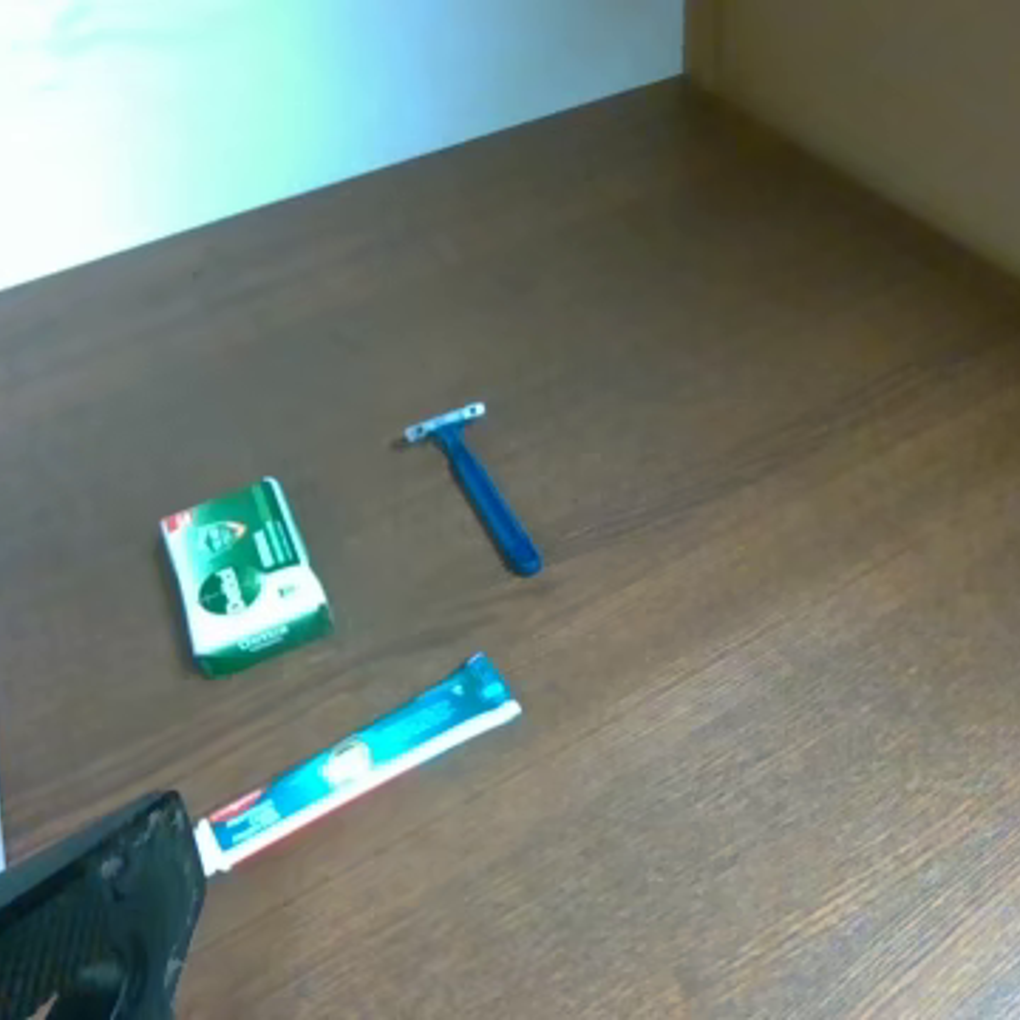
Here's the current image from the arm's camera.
To place a cup beside the green packet @ (253, 596) on the side away from the toothpaste tube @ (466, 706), should it go left or right of the green packet @ (253, 596) in the image?
left
Which word wrongly describes where the green packet @ (253, 596) is relative to the toothpaste tube, left or right?
right
